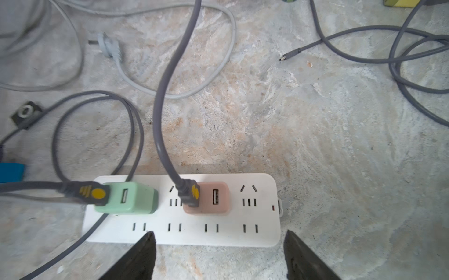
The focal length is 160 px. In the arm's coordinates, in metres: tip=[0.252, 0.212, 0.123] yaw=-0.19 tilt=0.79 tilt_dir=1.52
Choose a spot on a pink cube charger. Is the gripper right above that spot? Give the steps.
Pink cube charger: pixel (214, 197)
Going straight down, the gripper lands at: (228, 221)
Error right in the picture ≈ -0.009 m
Error up in the picture ≈ 0.023 m
Picture right, in the arm's axes = (cos(yaw), sin(yaw)) = (cos(-0.19), sin(-0.19)) = (0.982, -0.189)
Picture up, in the arm's axes = (-sin(yaw), cos(yaw)) = (0.189, 0.982)
Move = error right · picture right + error up · picture up = -0.009 · (0.982, -0.189) + 0.023 · (0.189, 0.982) = (-0.004, 0.024) m
Target = tip + move = (0.252, 0.212) + (-0.004, 0.024) = (0.248, 0.236) m
Length of the move = √((-0.004)² + 0.024²) = 0.024 m
Lined up (within 0.02 m)? 0.024 ≥ 0.02, so no
